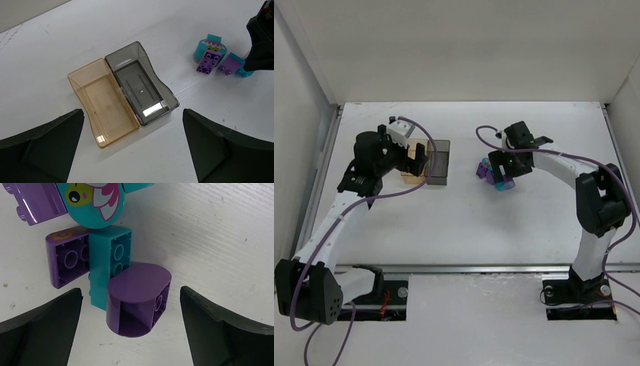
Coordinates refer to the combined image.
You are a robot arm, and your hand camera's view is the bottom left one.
right of the claw: the teal brick near 108,262? no
Current distance from fingertips to the rounded purple brick near 137,298? A rough figure will do. Don't use digits. two centimetres
